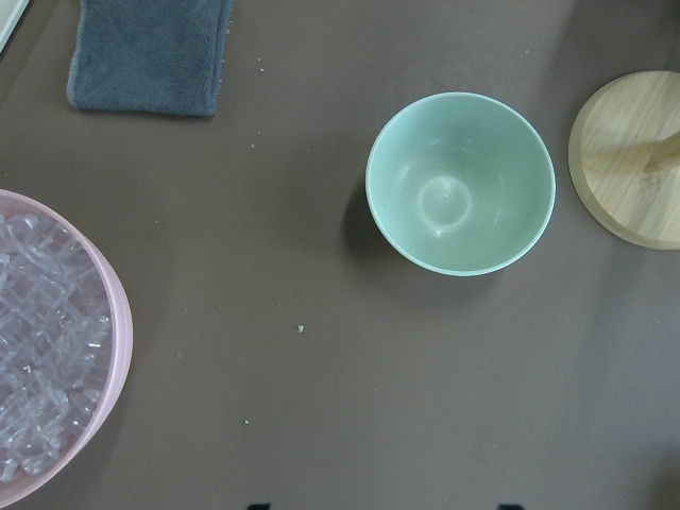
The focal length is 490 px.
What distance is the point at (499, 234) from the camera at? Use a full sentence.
The point at (499, 234) sits 36.9 cm from the camera.
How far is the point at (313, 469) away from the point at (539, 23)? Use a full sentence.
The segment joining the point at (313, 469) and the point at (539, 23) has a length of 41.5 cm.
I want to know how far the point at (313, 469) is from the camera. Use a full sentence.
The point at (313, 469) appears at a camera distance of 37.6 cm.
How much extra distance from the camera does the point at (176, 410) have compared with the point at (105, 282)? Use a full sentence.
Compared with the point at (105, 282), the point at (176, 410) is farther from the lens by 8.1 cm.
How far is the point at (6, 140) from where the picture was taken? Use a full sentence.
Looking through the camera, the point at (6, 140) is about 41.3 cm away.
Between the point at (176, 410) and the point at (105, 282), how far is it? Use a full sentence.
The point at (176, 410) lies at a distance from the point at (105, 282) of about 13.3 cm.
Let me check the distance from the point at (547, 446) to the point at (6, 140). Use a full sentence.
The Euclidean distance from the point at (547, 446) to the point at (6, 140) measures 50.5 cm.
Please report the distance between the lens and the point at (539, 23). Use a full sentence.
By my estimate, the point at (539, 23) is 42.5 cm from the camera.
